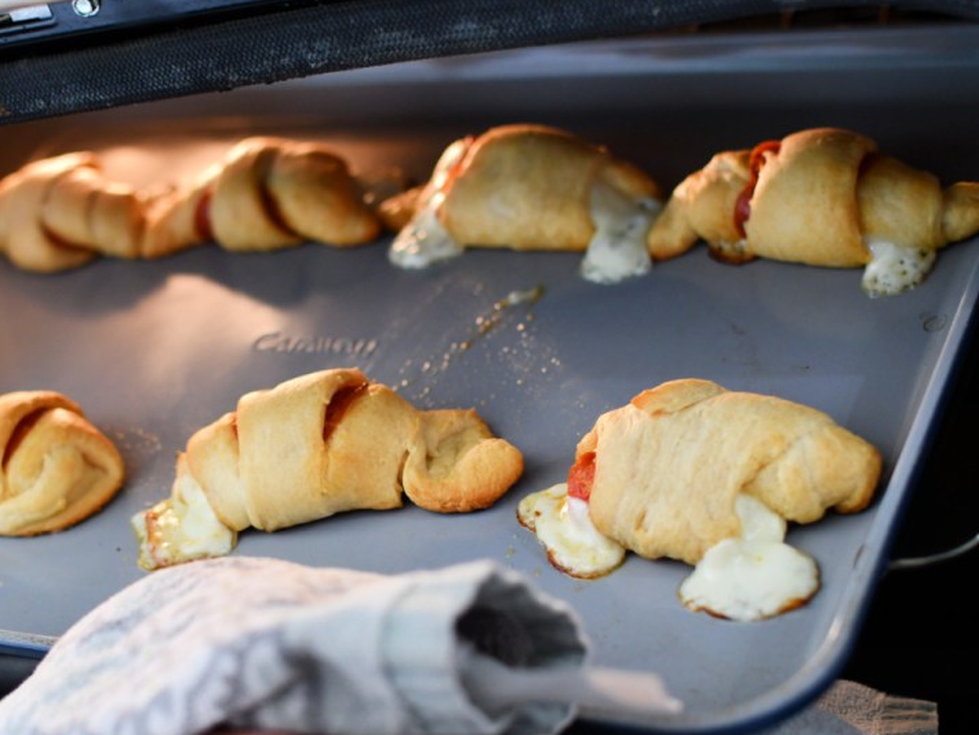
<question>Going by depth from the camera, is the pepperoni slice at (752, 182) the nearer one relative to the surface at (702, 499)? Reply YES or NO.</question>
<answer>NO</answer>
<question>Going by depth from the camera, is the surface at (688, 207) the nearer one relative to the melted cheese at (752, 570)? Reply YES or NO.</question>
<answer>NO</answer>
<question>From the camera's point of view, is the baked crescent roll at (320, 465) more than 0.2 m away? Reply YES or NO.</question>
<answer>YES</answer>
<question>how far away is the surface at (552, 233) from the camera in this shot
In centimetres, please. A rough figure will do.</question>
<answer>The range from the camera to the surface at (552, 233) is 66 cm.</answer>
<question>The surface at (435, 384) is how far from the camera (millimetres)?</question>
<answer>The surface at (435, 384) sits 632 mm from the camera.</answer>
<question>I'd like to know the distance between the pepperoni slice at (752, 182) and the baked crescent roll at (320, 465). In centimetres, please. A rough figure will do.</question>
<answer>The real-world distance between the pepperoni slice at (752, 182) and the baked crescent roll at (320, 465) is approximately 17 cm.</answer>
